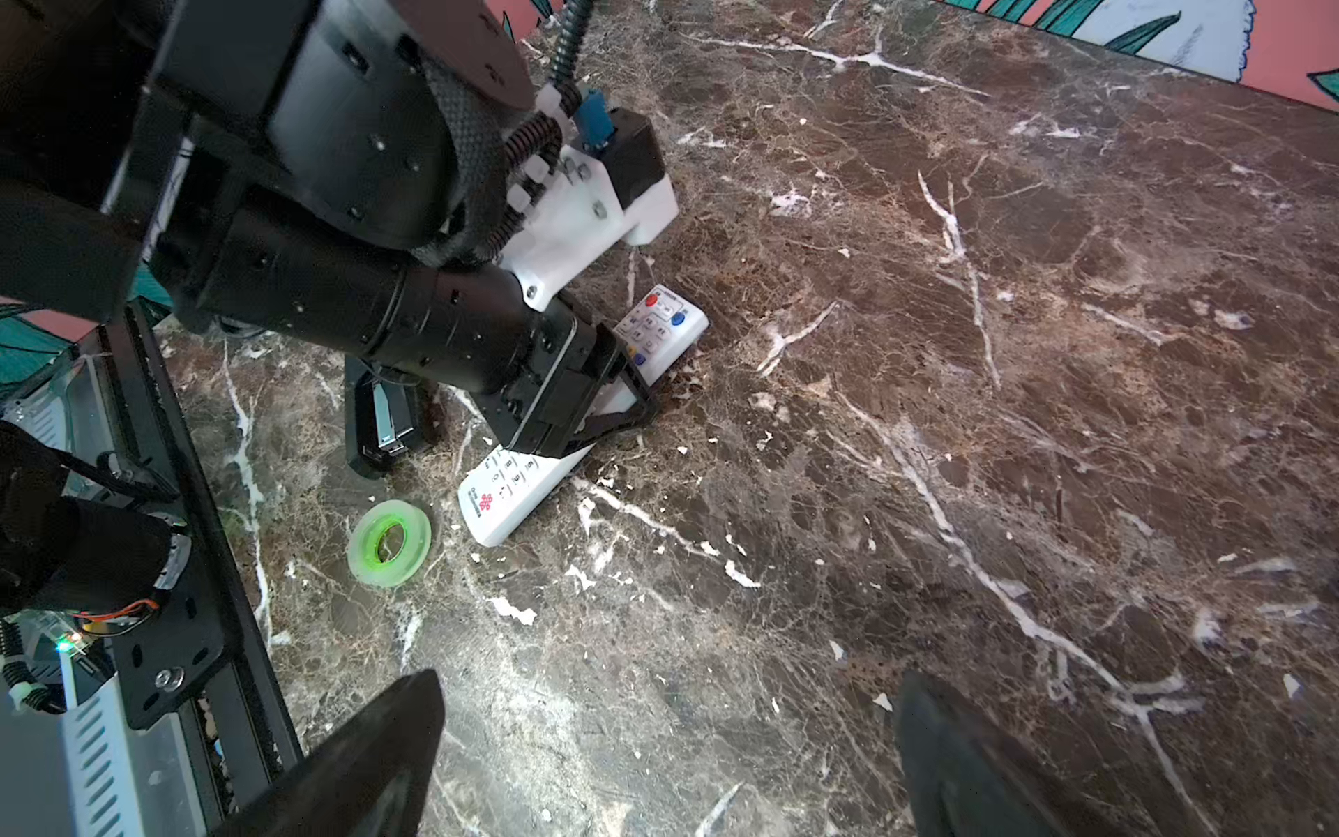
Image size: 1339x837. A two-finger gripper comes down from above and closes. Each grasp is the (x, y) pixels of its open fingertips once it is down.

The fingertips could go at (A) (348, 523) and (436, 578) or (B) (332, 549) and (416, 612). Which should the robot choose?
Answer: A

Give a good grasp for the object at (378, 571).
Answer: [[366, 604], [417, 490]]

